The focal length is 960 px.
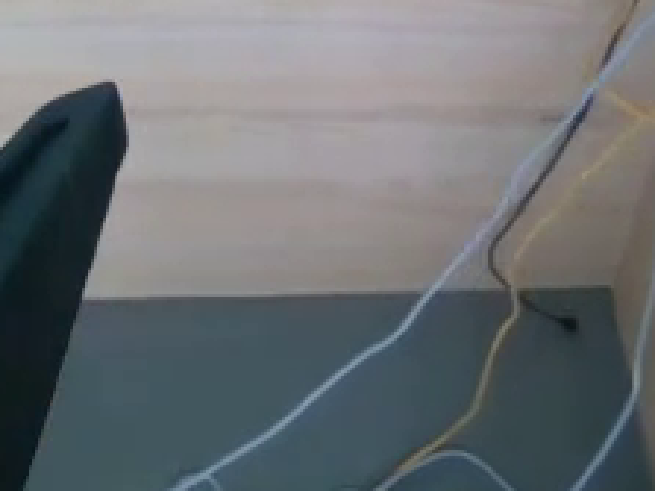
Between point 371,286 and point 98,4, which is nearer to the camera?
point 98,4

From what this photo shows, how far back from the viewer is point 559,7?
87.8 cm

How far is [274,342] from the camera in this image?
1.169 m

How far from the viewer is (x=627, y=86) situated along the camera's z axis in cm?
94.2

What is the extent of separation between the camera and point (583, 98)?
0.959 m

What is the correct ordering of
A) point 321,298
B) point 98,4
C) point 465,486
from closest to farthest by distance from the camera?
point 98,4, point 465,486, point 321,298

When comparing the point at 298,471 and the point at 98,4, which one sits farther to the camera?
the point at 298,471

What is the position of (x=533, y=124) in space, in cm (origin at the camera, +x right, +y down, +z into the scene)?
(20.9, -12.0, 99.3)

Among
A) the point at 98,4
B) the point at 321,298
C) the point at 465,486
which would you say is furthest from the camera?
the point at 321,298

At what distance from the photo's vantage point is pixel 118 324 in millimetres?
1186

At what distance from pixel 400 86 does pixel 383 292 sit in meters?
0.324

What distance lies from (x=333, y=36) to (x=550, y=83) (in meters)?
0.220

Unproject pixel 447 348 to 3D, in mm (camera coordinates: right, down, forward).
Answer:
(141, 120, 1158)

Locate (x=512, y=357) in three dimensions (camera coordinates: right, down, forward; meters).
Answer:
(0.215, 0.131, 1.151)

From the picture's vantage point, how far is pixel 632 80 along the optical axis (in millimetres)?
938

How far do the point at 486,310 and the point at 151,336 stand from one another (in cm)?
38.9

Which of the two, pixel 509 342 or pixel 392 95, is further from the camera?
pixel 509 342

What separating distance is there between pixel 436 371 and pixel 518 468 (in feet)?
0.463

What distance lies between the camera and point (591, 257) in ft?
3.801

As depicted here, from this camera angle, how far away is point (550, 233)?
3.688ft

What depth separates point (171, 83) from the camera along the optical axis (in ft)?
3.134

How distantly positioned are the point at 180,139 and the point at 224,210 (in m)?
0.113

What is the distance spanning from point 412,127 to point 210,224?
0.264m
